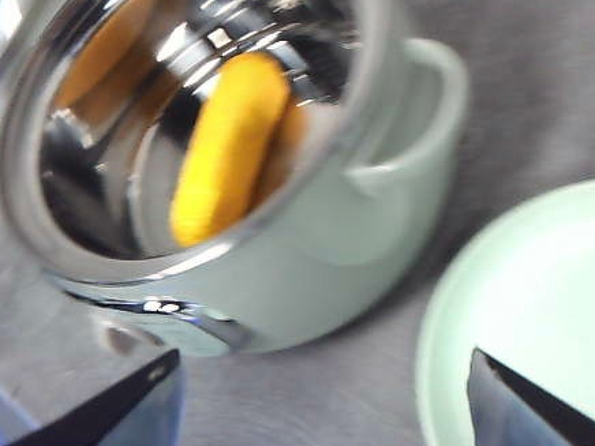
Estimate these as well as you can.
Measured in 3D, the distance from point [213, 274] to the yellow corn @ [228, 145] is 11.6 centimeters.
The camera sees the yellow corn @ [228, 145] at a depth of 35.6 centimeters.
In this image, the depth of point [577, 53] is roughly 37.1 centimeters.
